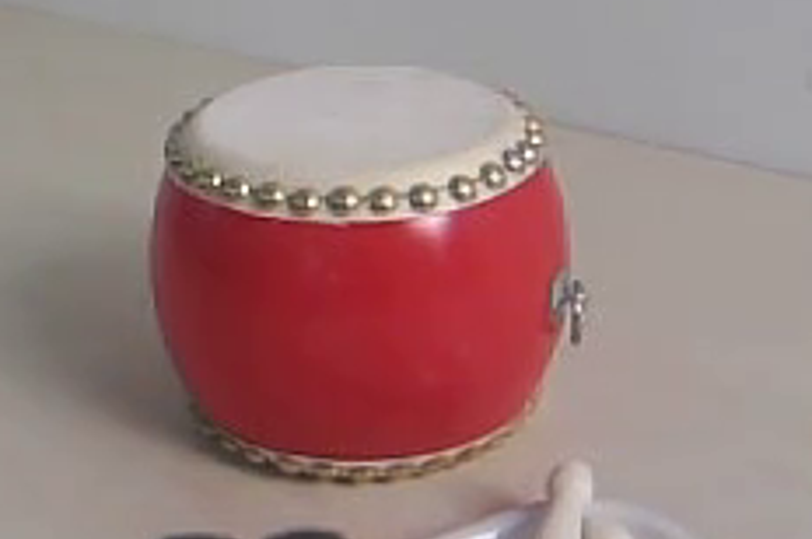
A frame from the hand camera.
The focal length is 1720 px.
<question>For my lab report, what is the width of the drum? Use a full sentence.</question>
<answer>The drum measures 5.3 inches across.</answer>
